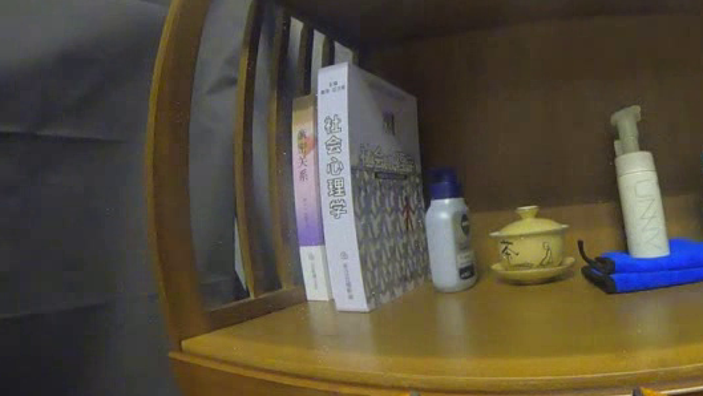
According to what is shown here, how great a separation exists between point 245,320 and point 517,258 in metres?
0.261

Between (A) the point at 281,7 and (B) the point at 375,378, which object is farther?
(A) the point at 281,7

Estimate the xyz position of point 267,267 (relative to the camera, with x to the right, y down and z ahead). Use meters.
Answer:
(-0.085, 0.074, 0.418)

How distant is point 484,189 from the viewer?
523 mm

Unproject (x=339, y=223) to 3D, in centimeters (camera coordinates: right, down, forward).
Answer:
(-1.1, 2.5, 38.3)

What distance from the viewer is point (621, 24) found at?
432mm

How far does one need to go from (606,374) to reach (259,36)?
448 mm

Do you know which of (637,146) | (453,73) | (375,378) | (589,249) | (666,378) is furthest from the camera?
(453,73)

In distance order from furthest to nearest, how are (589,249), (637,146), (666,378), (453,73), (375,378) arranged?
(453,73), (589,249), (637,146), (375,378), (666,378)

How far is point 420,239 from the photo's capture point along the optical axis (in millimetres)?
473

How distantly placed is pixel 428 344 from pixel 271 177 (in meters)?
0.264

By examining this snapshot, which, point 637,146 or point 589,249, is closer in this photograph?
point 637,146

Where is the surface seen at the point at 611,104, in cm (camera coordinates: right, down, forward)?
(30.1, -13.6, 44.2)

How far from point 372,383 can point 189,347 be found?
0.159m

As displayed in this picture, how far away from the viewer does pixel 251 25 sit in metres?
0.414

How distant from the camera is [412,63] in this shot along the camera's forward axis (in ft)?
1.887

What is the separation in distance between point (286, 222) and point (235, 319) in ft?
0.434

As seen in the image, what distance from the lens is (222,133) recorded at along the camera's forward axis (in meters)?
0.994

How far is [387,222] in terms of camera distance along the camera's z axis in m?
0.421

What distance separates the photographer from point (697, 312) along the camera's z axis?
0.645 ft

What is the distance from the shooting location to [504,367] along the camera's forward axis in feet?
0.623

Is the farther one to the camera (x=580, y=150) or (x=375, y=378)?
(x=580, y=150)

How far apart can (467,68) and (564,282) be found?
34.0 centimetres
